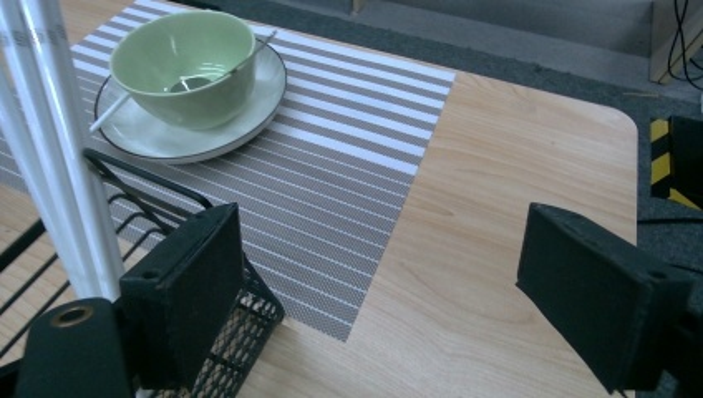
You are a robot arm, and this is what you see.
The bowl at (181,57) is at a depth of 35.8 cm.
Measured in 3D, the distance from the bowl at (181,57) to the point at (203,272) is 35.4 cm.
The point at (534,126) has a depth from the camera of 34.5 cm.
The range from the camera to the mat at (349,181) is 31.6 cm.
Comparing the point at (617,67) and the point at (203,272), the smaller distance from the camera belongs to the point at (203,272).
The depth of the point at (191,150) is 33.1 cm.
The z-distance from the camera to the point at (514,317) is 24.8 cm.
